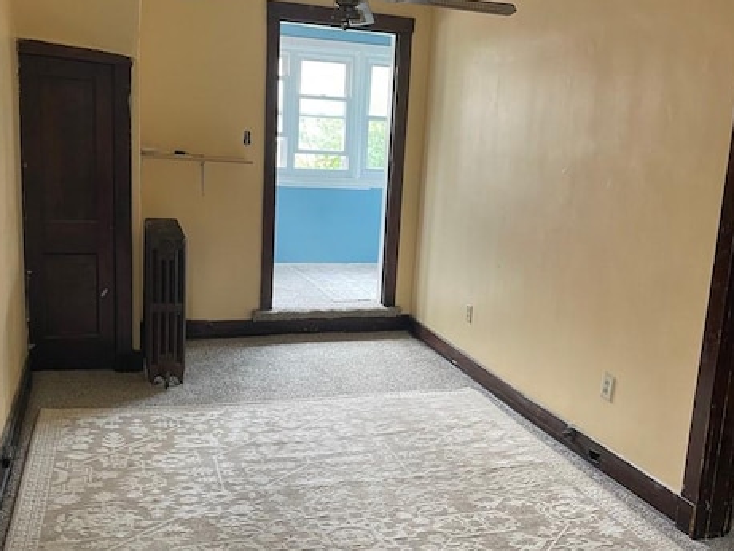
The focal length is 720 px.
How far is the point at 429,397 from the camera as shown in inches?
152

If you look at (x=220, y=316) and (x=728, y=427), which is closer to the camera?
(x=728, y=427)

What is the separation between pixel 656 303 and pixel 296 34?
17.0ft

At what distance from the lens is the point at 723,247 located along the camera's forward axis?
8.07 feet

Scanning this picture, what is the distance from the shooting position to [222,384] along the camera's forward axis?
3903 mm

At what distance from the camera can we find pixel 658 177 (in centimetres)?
276

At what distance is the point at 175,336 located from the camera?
382 cm

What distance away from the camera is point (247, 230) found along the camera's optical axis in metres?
4.74

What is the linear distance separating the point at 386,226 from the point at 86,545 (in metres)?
3.17

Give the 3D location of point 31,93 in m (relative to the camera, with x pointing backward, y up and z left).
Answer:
(-3.56, 0.89, 1.64)

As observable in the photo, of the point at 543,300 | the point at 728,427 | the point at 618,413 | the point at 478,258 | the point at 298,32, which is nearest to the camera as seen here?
the point at 728,427

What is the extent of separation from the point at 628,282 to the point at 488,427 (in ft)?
3.31

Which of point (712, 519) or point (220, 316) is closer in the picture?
point (712, 519)

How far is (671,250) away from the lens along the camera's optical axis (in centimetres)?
271

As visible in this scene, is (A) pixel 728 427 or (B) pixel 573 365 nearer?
(A) pixel 728 427

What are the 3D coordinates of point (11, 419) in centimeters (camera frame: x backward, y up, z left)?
(-303, -60, 147)

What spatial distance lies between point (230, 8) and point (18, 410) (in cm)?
261

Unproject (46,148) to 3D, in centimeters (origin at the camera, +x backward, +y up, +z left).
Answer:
(-366, 64, 161)

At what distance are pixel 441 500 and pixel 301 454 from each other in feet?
2.18

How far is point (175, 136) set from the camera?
4.46 meters

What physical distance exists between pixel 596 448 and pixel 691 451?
554mm

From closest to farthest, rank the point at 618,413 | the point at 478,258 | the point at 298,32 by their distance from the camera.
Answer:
the point at 618,413 → the point at 478,258 → the point at 298,32

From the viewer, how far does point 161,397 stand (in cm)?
367
